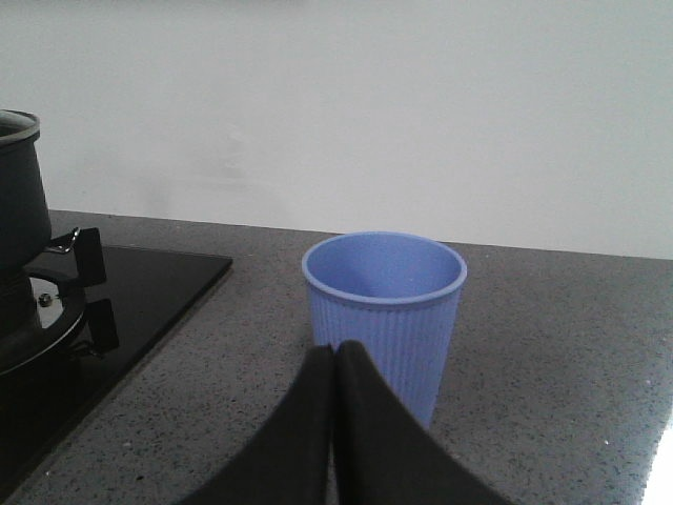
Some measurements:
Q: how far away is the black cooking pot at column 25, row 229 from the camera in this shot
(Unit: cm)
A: about 34.2 cm
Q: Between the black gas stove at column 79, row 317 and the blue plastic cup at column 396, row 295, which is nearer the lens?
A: the blue plastic cup
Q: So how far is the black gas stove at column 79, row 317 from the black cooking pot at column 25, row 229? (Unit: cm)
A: about 8.2 cm
